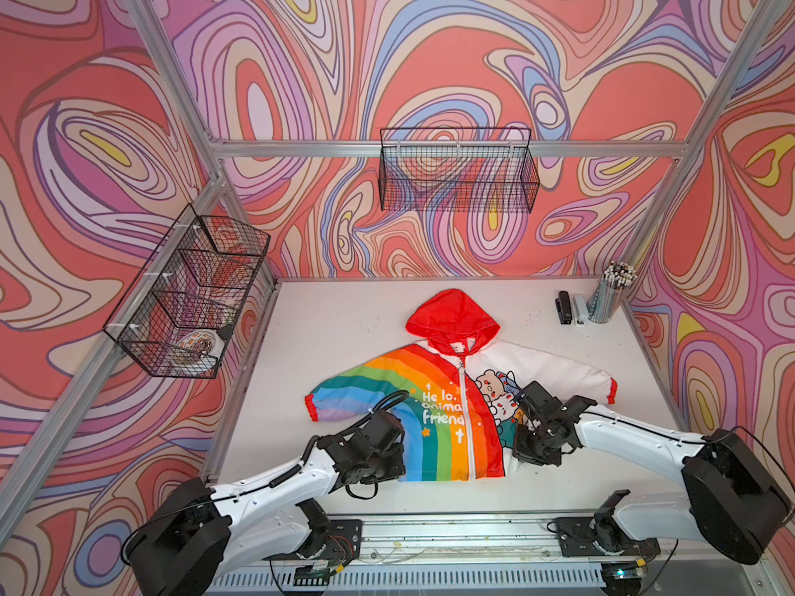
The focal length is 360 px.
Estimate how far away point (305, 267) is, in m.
1.227
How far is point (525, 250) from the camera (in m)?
1.186
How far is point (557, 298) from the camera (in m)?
1.144
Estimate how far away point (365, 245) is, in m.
1.168
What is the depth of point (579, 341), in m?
1.078
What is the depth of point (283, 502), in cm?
50.3
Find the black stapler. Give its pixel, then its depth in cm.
(563, 303), 111.4 cm
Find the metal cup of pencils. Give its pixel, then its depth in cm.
(603, 300), 104.7 cm
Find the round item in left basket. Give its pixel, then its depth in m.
(200, 347), 0.720 m
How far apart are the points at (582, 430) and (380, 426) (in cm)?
34.6
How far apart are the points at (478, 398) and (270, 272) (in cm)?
79.8
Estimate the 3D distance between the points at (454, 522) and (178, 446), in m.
0.637
